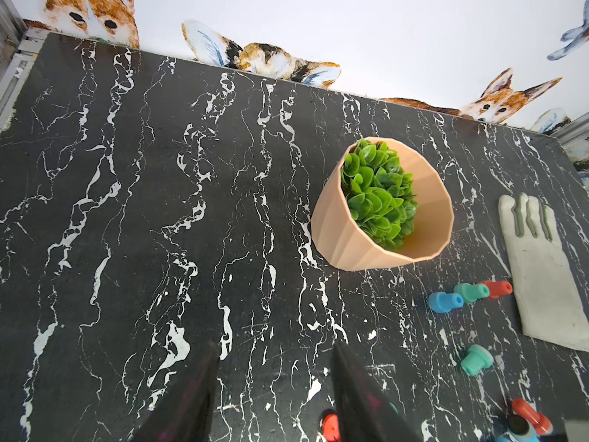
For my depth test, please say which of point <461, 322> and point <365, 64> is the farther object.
point <365, 64>
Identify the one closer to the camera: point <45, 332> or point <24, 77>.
Point <45, 332> is closer.
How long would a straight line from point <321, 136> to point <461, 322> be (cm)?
That's roughly 33.7 cm.
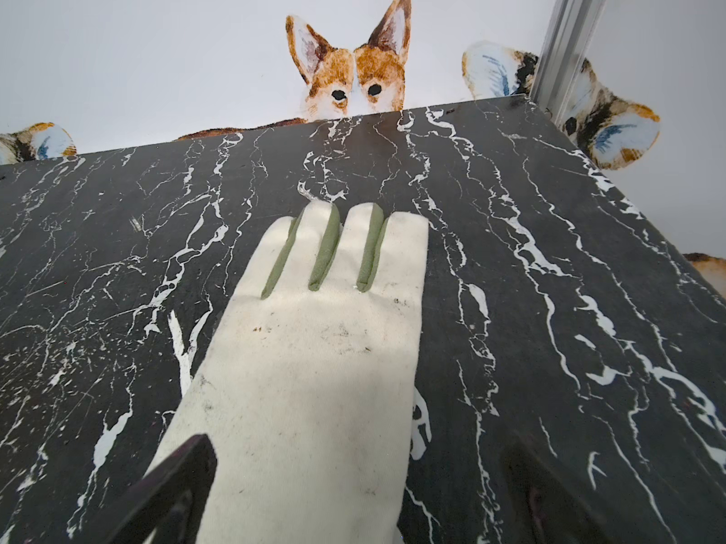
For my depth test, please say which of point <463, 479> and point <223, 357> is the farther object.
point <223, 357>
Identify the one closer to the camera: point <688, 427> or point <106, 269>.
Point <688, 427> is closer.
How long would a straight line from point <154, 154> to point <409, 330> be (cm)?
That's roughly 38.0 cm.
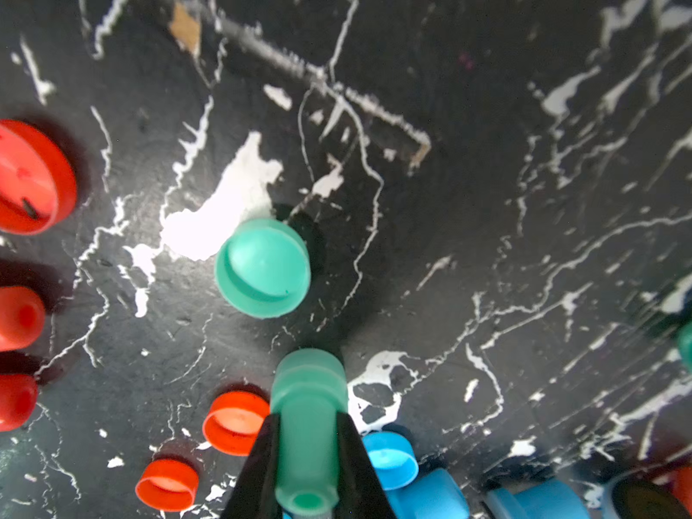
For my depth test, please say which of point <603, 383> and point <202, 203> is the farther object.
point <603, 383>
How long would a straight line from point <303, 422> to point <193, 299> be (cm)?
That's roughly 4.8 cm.
